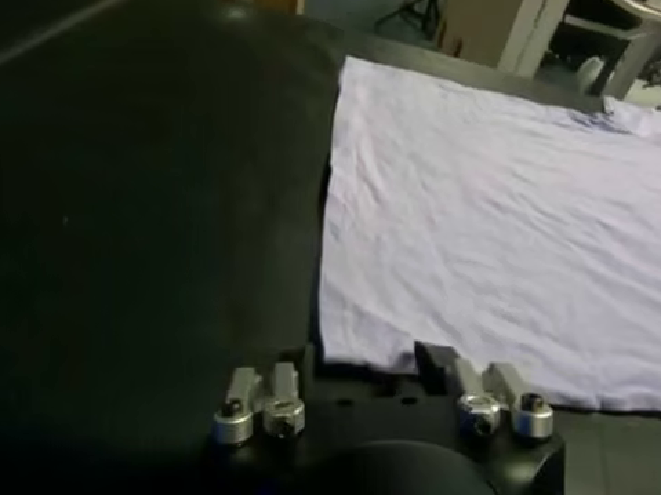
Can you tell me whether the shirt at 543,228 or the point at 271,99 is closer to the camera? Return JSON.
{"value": "shirt at 543,228"}

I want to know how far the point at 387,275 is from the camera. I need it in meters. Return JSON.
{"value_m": 0.288}

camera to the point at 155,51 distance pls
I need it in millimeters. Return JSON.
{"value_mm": 456}

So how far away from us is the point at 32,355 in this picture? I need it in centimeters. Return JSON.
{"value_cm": 21.3}

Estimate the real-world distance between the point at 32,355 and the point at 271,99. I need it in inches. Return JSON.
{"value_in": 11.8}

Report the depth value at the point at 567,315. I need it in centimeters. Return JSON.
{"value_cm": 28.9}

